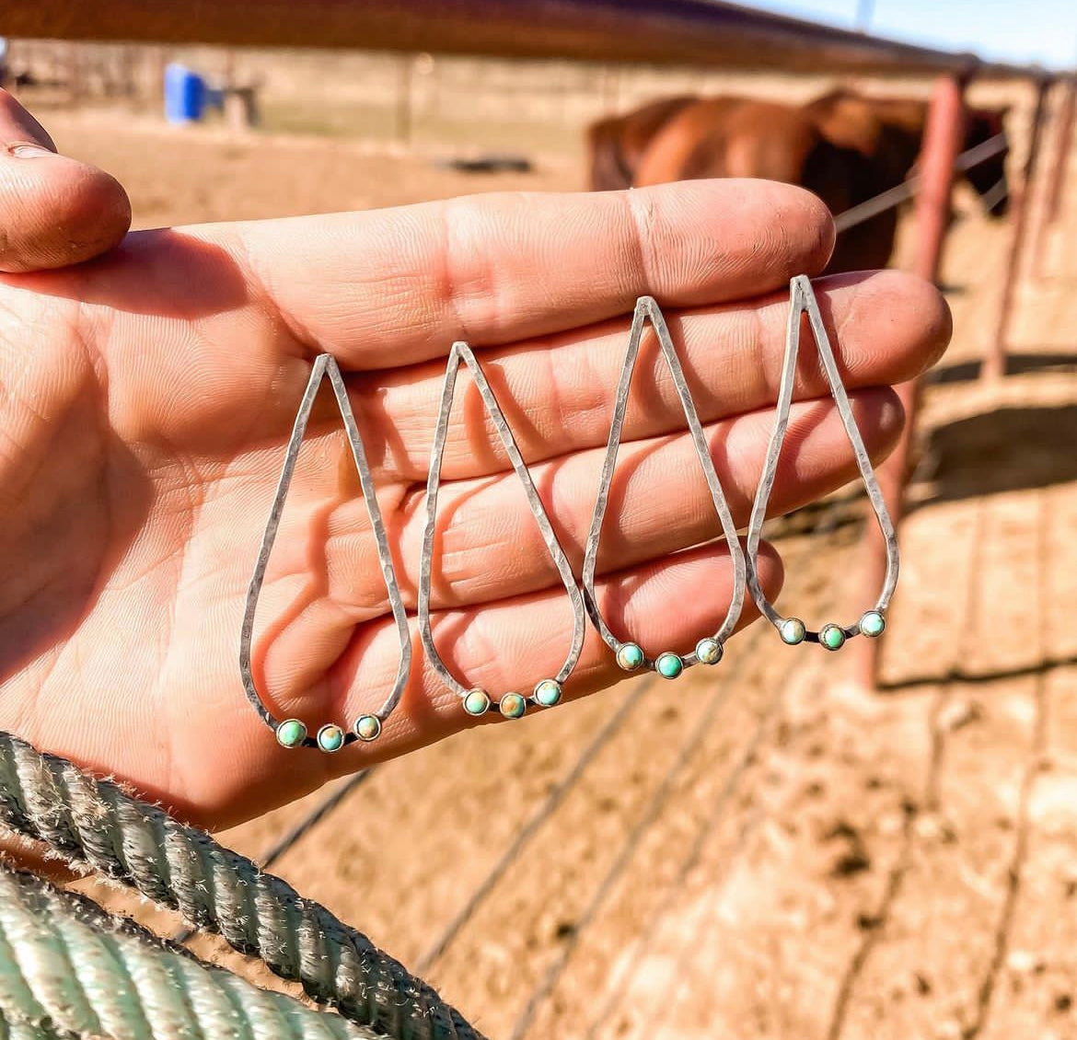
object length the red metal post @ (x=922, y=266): 1.4 m
